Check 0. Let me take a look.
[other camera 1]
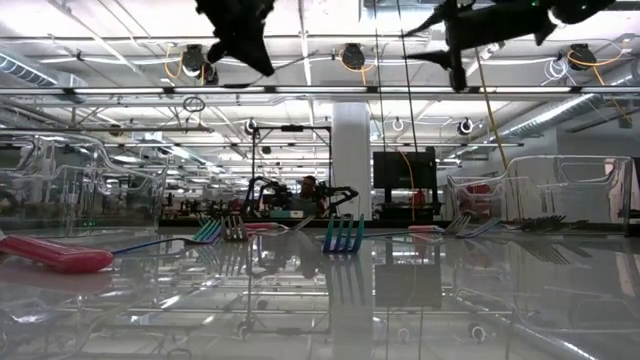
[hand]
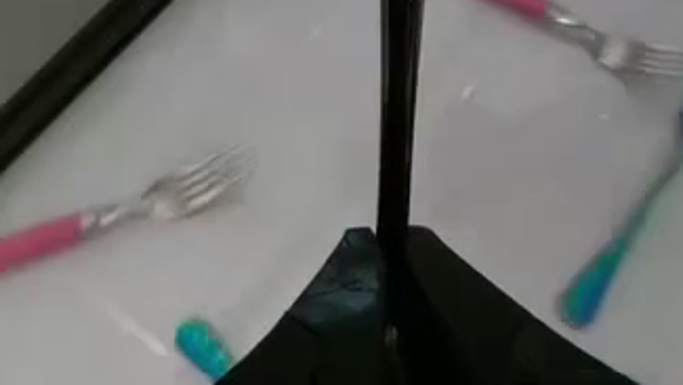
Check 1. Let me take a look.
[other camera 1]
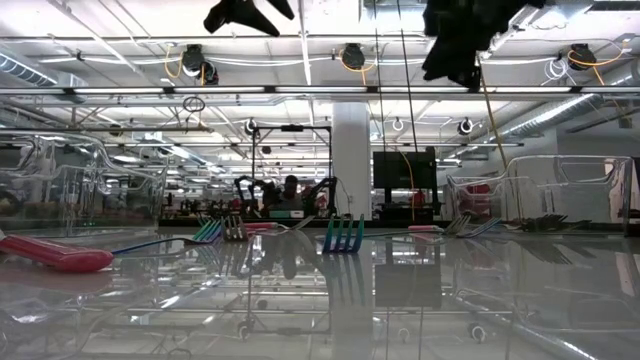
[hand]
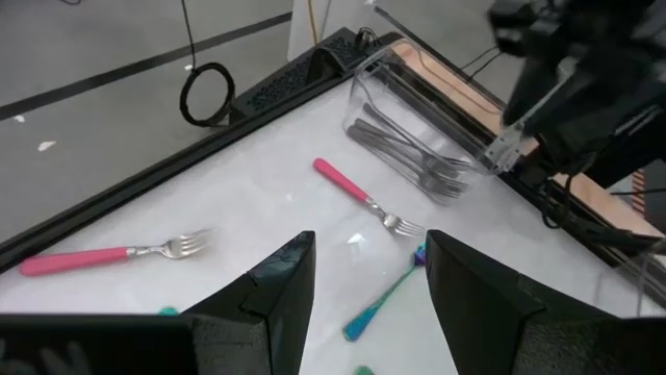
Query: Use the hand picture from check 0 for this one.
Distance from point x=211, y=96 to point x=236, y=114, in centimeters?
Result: 1.9 cm
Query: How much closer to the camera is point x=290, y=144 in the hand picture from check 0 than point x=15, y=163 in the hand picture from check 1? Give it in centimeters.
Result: 85.1 cm
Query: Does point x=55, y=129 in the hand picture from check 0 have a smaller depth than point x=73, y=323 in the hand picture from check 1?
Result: No
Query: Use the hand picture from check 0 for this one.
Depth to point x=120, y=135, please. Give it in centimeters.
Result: 38.7 cm
